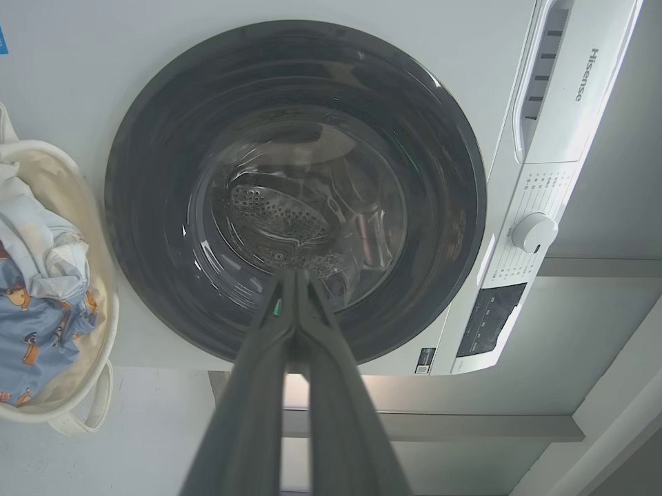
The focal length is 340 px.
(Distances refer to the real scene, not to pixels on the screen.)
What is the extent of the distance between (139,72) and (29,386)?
361mm

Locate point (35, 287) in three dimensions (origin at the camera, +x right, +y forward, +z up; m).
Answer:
(-0.320, 0.338, -0.044)

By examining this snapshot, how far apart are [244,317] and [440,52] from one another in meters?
0.433

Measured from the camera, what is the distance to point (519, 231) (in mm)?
481

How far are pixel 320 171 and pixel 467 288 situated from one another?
0.287 metres

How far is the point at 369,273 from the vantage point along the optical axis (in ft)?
1.710

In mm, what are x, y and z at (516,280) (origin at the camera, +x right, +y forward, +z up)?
(273, 528, -48)

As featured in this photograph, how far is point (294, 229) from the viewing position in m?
0.509

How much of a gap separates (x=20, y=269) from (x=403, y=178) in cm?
45.1

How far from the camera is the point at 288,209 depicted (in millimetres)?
492

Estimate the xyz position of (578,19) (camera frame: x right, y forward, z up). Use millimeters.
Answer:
(249, 345, 231)

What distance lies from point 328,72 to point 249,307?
35.0 cm

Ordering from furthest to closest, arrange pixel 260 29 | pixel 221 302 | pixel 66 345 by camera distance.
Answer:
pixel 221 302 → pixel 66 345 → pixel 260 29

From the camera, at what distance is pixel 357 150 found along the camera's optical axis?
438 millimetres

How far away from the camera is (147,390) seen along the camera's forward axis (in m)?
1.041

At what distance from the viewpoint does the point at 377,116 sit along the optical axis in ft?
1.308

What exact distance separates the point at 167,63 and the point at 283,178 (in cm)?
19.3

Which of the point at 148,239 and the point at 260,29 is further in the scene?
the point at 148,239

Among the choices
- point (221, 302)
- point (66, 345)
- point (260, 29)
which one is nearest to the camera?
point (260, 29)

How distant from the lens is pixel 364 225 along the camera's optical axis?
496 mm

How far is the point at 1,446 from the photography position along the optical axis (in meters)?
0.500

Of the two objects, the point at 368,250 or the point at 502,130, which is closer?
the point at 502,130

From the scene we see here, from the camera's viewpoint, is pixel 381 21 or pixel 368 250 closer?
pixel 381 21
